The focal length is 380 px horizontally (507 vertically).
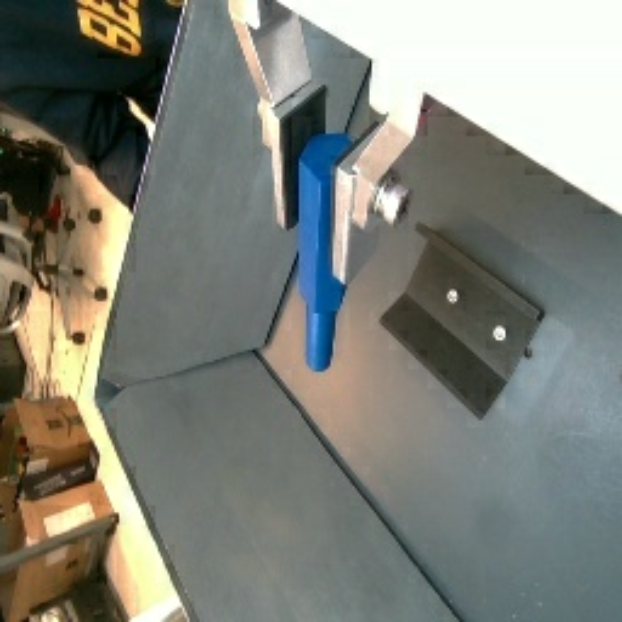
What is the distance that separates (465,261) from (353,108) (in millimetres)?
214

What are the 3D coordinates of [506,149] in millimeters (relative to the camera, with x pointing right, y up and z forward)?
(193, 116, 359)

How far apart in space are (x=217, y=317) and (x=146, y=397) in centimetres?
13.5

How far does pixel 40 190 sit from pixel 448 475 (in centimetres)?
341.5

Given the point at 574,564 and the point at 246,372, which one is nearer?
the point at 574,564

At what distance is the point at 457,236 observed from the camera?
385 millimetres

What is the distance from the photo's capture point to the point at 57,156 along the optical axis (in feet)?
9.44

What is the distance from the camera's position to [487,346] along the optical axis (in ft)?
1.18

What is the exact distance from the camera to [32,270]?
298.5 centimetres

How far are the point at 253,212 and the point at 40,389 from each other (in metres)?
3.53

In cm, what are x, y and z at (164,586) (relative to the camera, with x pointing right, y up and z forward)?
(-75.3, -111.4, 201.9)

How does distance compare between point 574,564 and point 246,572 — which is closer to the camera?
point 574,564

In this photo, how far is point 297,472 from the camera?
0.46 metres

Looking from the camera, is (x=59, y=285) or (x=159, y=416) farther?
(x=59, y=285)

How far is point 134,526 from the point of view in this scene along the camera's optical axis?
7.172ft

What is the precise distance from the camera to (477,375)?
0.35 metres

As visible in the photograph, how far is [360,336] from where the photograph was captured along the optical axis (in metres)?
0.45
